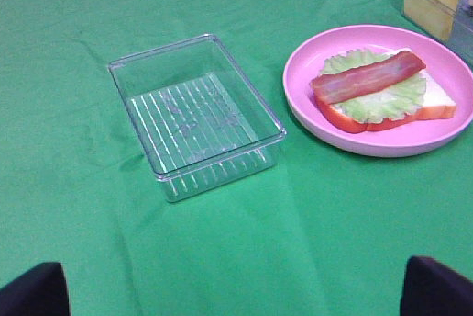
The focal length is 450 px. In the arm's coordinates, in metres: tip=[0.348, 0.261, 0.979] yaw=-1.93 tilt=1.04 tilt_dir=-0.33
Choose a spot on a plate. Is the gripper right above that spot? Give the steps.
Plate: at (417, 137)
Where the gripper would land: below the picture
Gap right in the picture ~ 0.189 m
Gap up in the picture ~ 0.278 m
Picture right, in the arm's axes = (cos(yaw), sin(yaw)) = (cos(-1.93), sin(-1.93)) = (-0.352, -0.936)
Picture up, in the arm's axes = (-sin(yaw), cos(yaw)) = (0.936, -0.352)
Move = gap right * picture right + gap up * picture up = 0.189 * (-0.352, -0.936) + 0.278 * (0.936, -0.352) = (0.194, -0.275) m
New position = tip + move = (0.348, 0.261) + (0.194, -0.275) = (0.542, -0.014) m
Distance to move = sqrt(0.194**2 + (-0.275)**2) = 0.337 m
Lined up (within 0.02 m)? 0.337 >= 0.02, so no
